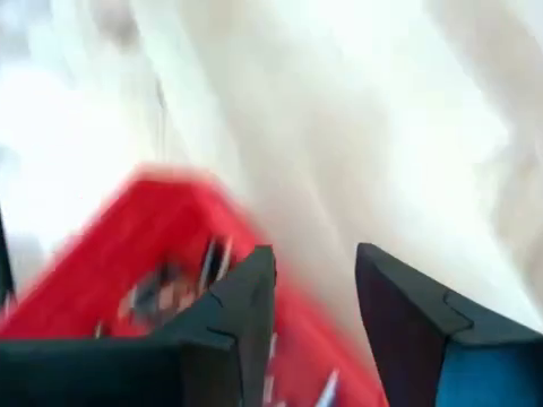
The estimated depth of the spot at pixel (x=43, y=239) from the camera is 38.3 cm.
Measured from the camera, the spot at pixel (x=487, y=127) is 25.8 cm away.
By my estimate, the spot at pixel (x=265, y=40) is 33.3 cm from the camera.
The z-distance from the camera to the spot at pixel (x=25, y=305) is 24.3 cm.
The distance separating the spot at pixel (x=43, y=239) and the spot at pixel (x=455, y=32) is roughly 42.5 cm.
In this image, the depth of the spot at pixel (x=167, y=163) is roughly 34.6 cm.
When the spot at pixel (x=455, y=32) and the spot at pixel (x=189, y=75) are compared by distance to the camera, the closer is the spot at pixel (x=455, y=32).
Going straight from the spot at pixel (x=265, y=40) to the spot at pixel (x=167, y=163) covers 14.4 cm.
